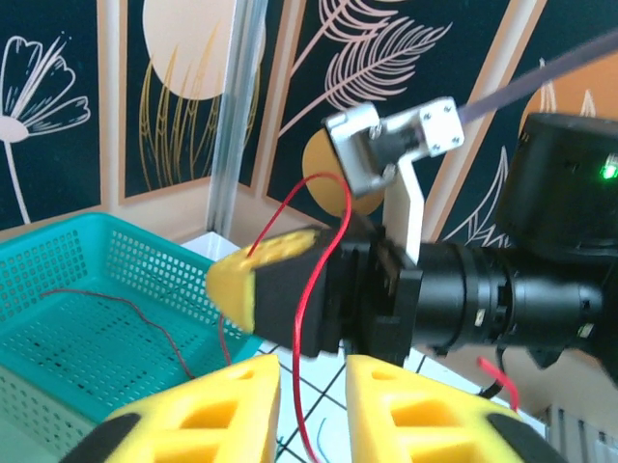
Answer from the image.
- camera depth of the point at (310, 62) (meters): 0.666
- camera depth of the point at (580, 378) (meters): 0.590
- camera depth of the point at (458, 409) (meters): 0.066
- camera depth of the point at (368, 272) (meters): 0.188
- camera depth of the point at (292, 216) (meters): 0.788
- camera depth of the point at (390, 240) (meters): 0.192
